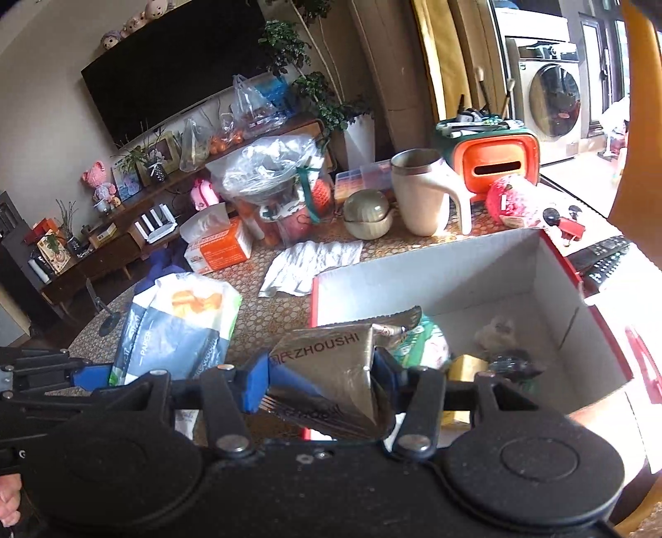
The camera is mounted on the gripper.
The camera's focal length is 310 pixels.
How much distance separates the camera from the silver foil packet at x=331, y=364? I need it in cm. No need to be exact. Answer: ~12 centimeters
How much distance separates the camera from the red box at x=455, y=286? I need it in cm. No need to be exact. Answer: ~35 centimeters
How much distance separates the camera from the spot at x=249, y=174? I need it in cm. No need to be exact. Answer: ~50 centimeters
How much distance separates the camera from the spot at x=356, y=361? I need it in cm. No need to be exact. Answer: ~12 centimeters
